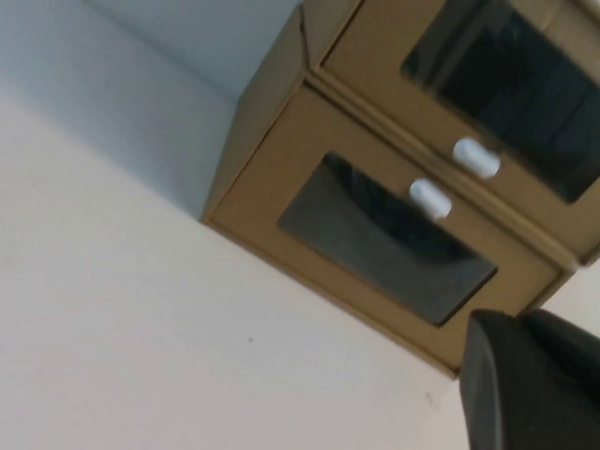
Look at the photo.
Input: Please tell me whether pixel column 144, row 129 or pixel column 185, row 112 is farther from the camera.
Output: pixel column 185, row 112
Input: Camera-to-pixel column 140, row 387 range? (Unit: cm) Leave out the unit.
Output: 26.9
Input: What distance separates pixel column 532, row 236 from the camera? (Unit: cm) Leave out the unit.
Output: 41.4
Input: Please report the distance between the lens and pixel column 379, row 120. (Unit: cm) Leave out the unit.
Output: 38.6
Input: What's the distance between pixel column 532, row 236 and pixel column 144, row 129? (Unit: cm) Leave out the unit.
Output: 31.5
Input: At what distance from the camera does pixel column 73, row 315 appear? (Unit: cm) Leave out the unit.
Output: 28.0
